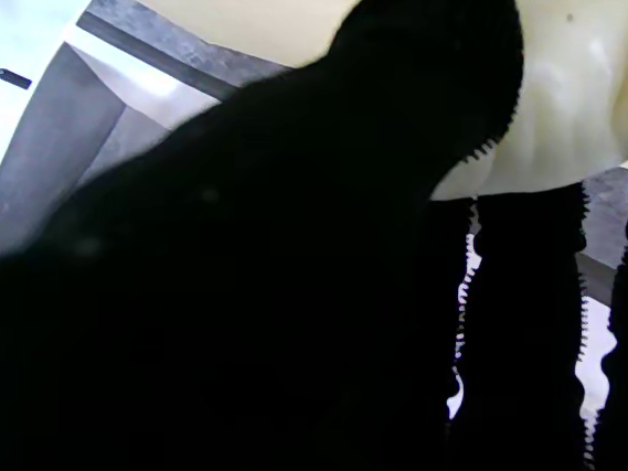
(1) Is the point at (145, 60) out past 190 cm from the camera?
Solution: No
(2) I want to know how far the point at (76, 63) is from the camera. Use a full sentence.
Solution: The z-distance from the camera to the point at (76, 63) is 96.9 cm.
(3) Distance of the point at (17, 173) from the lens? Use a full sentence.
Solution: The distance from the camera to the point at (17, 173) is 99.3 cm.
